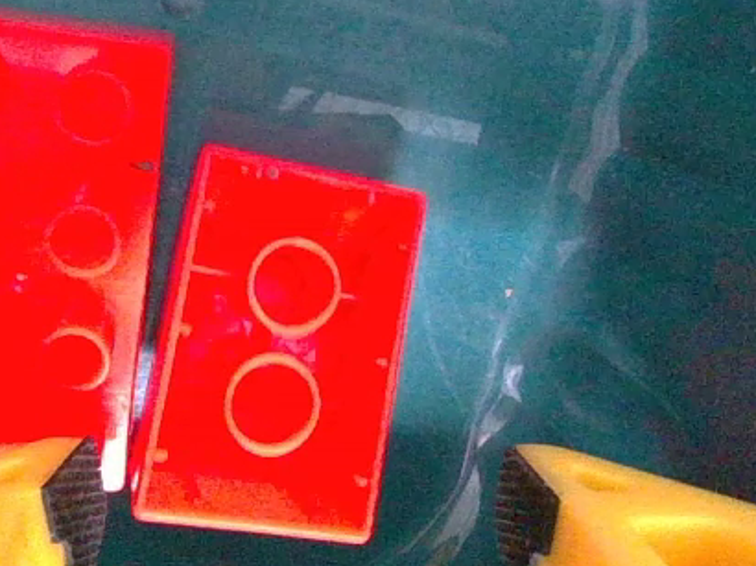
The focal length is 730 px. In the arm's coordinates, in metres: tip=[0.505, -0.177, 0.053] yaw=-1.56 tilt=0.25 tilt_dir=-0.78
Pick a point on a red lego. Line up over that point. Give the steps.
Red lego: at (26, 122)
Where the gripper would land: (292, 444)
Offset right in the image ≈ -0.031 m
Offset up in the image ≈ 0.046 m
Image right, in the arm's axes = (cos(yaw), sin(yaw)) = (cos(-1.56), sin(-1.56)) = (0.011, -1.000)
Image up, in the arm's axes = (-sin(yaw), cos(yaw)) = (1.000, 0.011)
Move = offset right × image right + offset up × image up = -0.031 × (0.011, -1.000) + 0.046 × (1.000, 0.011) = (0.046, 0.032) m
Target = tip + move = (0.505, -0.177) + (0.046, 0.032) = (0.551, -0.145) m
Length of the move = √(0.046² + 0.032²) = 0.056 m
Lined up already (within 0.02 m)? 0.056 ≥ 0.02, so no
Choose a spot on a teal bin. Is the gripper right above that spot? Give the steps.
Teal bin: at (572, 2)
Where the gripper would land: (292, 444)
Offset right in the image ≈ 0.046 m
Offset up in the image ≈ 0.060 m
Image right, in the arm's axes = (cos(yaw), sin(yaw)) = (cos(-1.56), sin(-1.56)) = (0.011, -1.000)
Image up, in the arm's axes = (-sin(yaw), cos(yaw)) = (1.000, 0.011)
Move = offset right × image right + offset up × image up = 0.046 × (0.011, -1.000) + 0.060 × (1.000, 0.011) = (0.061, -0.045) m
Target = tip + move = (0.505, -0.177) + (0.061, -0.045) = (0.566, -0.222) m
Length of the move = √(0.061² + (-0.045)²) = 0.076 m
Lined up (within 0.02 m)? 0.076 ≥ 0.02, so no
